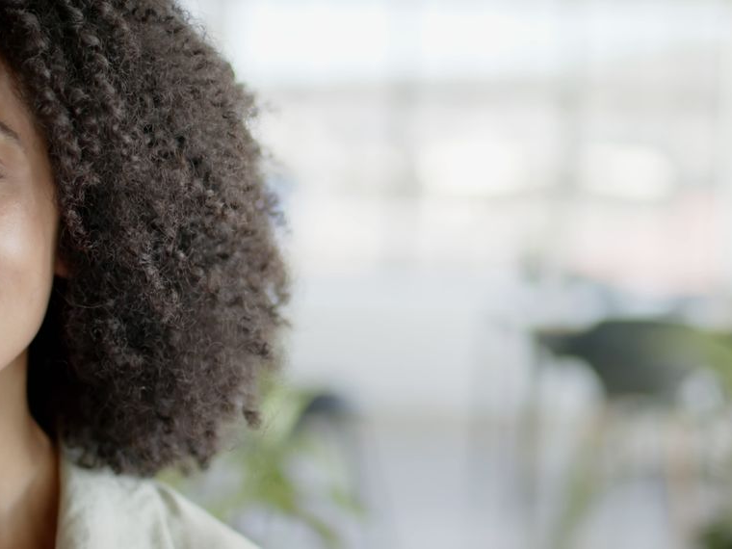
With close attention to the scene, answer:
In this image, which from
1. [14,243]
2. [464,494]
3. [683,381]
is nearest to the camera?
[14,243]

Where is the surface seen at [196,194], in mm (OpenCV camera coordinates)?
(-180, -85, 1149)

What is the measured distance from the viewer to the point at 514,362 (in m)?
5.90

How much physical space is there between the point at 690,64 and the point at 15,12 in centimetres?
528

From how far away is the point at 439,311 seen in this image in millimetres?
5951

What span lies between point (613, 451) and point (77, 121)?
396 centimetres

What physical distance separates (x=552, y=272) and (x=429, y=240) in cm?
70

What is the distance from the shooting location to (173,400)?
4.04ft

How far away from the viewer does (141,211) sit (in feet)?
3.72

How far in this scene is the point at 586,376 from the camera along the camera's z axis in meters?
5.85

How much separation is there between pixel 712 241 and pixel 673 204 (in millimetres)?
284

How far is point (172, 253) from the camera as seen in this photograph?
1158 millimetres

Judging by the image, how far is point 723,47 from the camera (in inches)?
228

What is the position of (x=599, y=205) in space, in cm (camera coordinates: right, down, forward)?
(126, -37, 583)

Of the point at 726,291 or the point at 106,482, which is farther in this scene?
the point at 726,291

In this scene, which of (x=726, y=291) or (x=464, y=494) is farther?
(x=726, y=291)

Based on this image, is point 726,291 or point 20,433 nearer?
point 20,433

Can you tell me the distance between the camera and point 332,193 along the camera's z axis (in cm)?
595

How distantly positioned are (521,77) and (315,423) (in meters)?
3.14

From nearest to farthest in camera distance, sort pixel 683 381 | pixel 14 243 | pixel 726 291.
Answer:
1. pixel 14 243
2. pixel 683 381
3. pixel 726 291

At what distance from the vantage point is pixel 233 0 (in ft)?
19.0

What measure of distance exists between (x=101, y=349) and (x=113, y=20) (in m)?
0.36

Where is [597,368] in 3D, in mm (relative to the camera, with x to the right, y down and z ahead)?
(812, 329, 3791)
